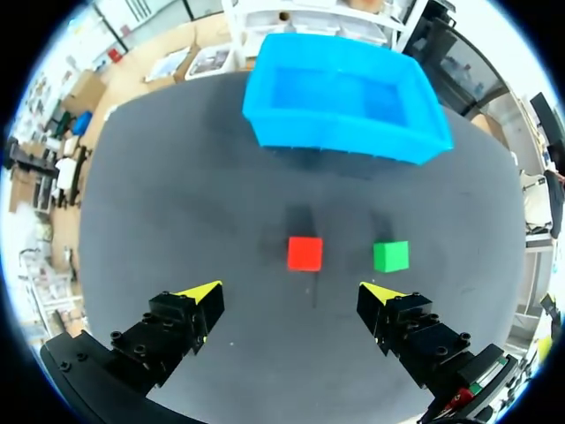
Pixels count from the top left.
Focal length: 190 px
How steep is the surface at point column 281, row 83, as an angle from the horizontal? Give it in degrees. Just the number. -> 4
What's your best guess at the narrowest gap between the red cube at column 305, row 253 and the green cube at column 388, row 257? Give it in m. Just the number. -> 0.065
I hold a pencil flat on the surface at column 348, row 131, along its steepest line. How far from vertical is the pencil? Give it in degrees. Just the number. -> 7
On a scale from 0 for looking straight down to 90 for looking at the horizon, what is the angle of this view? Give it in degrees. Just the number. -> 8
